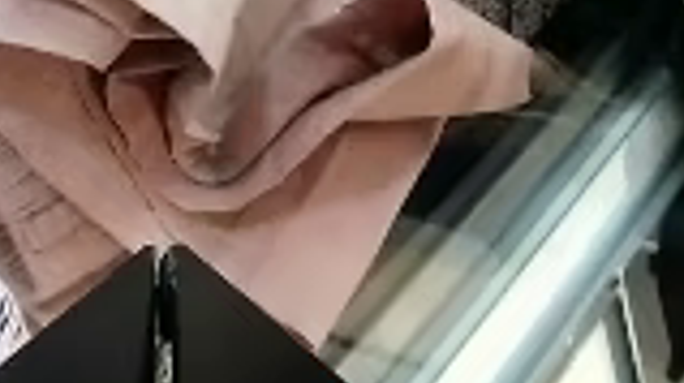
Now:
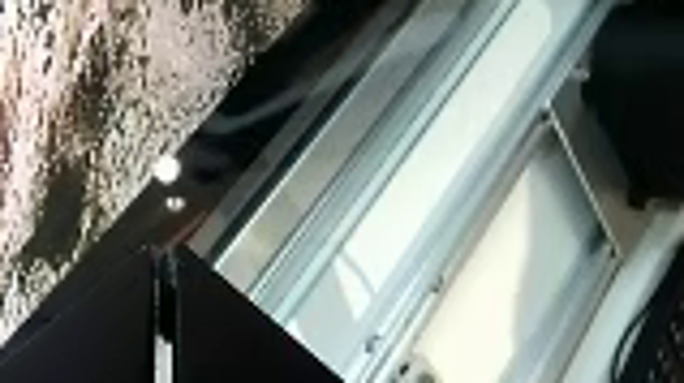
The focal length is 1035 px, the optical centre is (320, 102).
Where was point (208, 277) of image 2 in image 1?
on the gripper
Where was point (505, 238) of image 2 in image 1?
out of view
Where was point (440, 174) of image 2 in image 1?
[517, 331]
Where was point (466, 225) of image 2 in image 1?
out of view
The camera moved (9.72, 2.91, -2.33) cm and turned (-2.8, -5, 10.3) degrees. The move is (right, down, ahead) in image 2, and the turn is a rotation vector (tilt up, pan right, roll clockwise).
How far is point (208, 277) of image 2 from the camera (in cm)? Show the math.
In image 1: it moves with the camera, so can't triangulate
Estimated depth ≈ 14.7 cm
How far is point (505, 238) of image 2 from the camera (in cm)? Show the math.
In image 1: out of view, so can't triangulate
Estimated depth ≈ 56.7 cm
